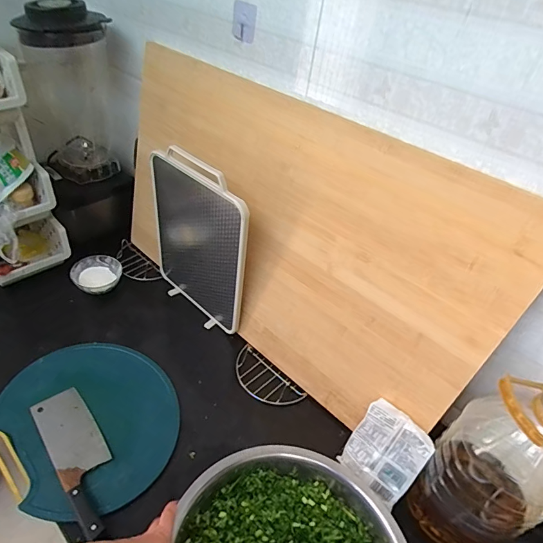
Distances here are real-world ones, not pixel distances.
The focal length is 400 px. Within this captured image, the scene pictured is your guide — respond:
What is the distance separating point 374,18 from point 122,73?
66.6cm

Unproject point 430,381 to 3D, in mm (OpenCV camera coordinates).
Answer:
(253, 179, 659)

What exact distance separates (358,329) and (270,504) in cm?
32.0

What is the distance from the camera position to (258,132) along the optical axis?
2.544 ft

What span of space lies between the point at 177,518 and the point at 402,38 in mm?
719

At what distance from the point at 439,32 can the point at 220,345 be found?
69.3cm

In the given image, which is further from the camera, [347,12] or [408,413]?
[408,413]

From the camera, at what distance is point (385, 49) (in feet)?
1.921

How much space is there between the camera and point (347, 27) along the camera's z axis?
2.010 ft

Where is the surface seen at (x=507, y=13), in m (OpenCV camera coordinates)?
(0.256, -0.280, 0.483)

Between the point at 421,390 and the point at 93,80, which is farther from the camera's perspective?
the point at 93,80

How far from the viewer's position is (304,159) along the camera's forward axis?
0.709 meters

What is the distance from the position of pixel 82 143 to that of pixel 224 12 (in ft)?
1.800

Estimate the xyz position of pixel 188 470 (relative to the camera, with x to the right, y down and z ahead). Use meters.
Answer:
(-0.151, 0.362, 0.699)

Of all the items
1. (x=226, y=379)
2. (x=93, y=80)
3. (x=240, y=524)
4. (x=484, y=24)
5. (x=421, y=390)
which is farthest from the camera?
(x=93, y=80)

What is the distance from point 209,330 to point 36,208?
0.484 meters

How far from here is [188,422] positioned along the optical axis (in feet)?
2.490

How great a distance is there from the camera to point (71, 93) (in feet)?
3.033

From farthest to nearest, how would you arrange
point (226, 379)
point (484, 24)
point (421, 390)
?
point (226, 379)
point (421, 390)
point (484, 24)

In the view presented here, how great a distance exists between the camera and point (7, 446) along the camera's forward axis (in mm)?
682

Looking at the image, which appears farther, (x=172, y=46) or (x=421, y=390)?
(x=172, y=46)

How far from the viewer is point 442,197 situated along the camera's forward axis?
1.931ft

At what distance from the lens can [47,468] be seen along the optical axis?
0.642 metres
